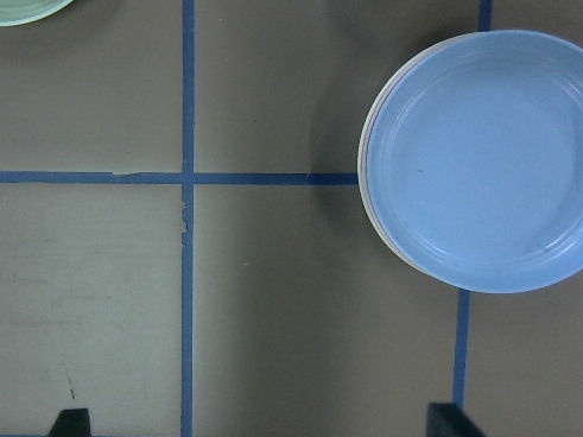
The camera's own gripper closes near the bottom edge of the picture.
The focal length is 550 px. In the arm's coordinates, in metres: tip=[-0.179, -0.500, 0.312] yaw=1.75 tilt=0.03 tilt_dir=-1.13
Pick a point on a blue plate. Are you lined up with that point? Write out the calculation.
Blue plate: pixel (476, 168)
Spot straight below the gripper: (236, 244)
Offset right in the image ≈ 0.200 m
Offset up in the image ≈ 0.065 m
Image right, in the arm's axes = (cos(yaw), sin(yaw)) = (cos(1.75), sin(1.75)) = (-0.178, 0.984)
Image up, in the arm's axes = (-sin(yaw), cos(yaw)) = (-0.984, -0.178)
Move = offset right × image right + offset up × image up = 0.200 × (-0.178, 0.984) + 0.065 × (-0.984, -0.178) = (-0.100, 0.185) m
New position = tip + move = (-0.179, -0.500) + (-0.100, 0.185) = (-0.279, -0.315) m
Length of the move = √((-0.100)² + 0.185²) = 0.210 m
Lined up (within 0.02 m)? 0.210 ≥ 0.02, so no
